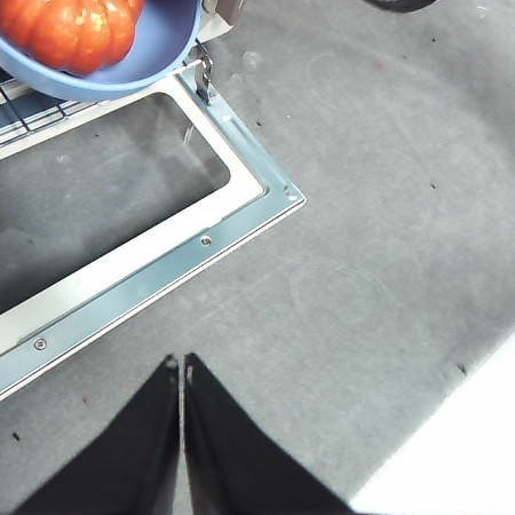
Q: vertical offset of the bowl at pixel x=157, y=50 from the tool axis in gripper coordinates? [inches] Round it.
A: Up: 3 in
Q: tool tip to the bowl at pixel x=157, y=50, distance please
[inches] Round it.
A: 9 in
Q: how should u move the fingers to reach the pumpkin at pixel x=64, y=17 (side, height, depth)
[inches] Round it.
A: Left: 2 in, up: 3 in, forward: 7 in
